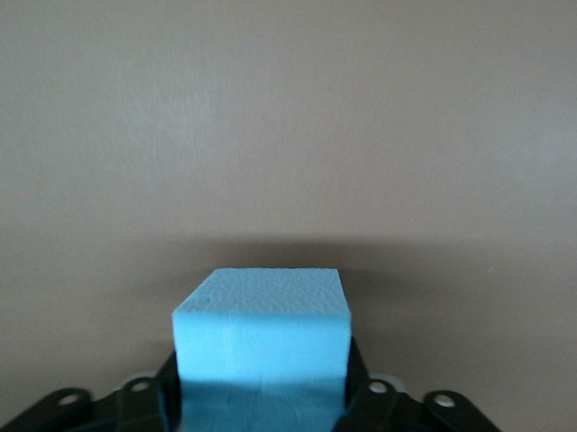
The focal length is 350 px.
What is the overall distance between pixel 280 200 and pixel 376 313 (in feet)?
0.257

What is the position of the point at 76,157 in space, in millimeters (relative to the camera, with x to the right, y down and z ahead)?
(-101, -29, 162)

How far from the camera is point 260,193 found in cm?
17.1

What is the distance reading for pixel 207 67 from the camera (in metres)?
0.162

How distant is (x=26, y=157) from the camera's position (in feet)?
0.525

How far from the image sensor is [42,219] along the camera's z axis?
164 mm

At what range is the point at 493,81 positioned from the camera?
17.6 cm

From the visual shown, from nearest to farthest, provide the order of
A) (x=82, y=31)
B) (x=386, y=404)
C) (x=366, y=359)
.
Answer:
(x=386, y=404) → (x=82, y=31) → (x=366, y=359)

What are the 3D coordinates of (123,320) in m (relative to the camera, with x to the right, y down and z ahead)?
(-0.083, 0.050, 0.173)

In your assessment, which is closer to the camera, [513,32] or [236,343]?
[236,343]

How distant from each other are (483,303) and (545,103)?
0.110 m

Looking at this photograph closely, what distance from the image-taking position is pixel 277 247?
0.175 metres

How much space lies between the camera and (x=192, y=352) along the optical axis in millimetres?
119

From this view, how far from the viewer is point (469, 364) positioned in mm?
193

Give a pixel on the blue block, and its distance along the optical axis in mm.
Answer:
(262, 328), 119 mm

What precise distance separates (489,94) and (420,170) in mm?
52

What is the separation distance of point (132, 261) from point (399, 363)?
150mm

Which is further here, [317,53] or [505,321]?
[505,321]
